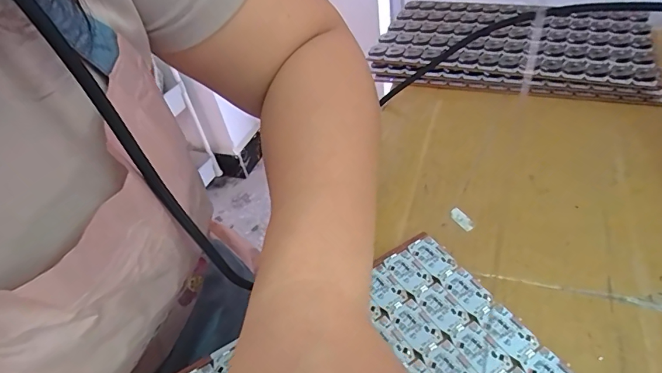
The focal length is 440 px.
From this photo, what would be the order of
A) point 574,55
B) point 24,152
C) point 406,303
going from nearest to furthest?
1. point 24,152
2. point 406,303
3. point 574,55

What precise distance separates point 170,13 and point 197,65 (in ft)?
0.16

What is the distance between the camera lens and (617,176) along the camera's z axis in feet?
0.96

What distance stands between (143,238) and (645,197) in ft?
0.99

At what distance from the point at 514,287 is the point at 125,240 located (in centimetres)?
20.3

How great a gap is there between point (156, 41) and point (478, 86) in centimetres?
27.5

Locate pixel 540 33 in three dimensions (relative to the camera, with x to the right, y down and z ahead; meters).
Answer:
(0.211, -0.153, 0.435)

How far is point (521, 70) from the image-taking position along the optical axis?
389 millimetres

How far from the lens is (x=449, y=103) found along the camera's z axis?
1.276 ft

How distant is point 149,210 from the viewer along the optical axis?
198 mm

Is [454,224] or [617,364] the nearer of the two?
[617,364]

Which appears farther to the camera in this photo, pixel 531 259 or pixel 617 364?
pixel 531 259

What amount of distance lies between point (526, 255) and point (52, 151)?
0.25 metres

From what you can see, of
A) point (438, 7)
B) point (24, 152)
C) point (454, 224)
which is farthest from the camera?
point (438, 7)

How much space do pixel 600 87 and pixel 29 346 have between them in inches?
16.59

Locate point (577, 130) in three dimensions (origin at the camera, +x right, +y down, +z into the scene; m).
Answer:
(0.198, -0.045, 0.342)

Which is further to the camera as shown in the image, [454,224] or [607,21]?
[607,21]

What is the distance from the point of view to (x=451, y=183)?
0.32 meters

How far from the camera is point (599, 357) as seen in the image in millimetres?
204

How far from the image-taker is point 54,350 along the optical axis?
18.7cm

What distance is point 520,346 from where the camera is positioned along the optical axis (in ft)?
0.69

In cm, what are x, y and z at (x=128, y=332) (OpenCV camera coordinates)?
(-9.7, 7.0, 21.4)

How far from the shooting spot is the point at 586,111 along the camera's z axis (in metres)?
0.36
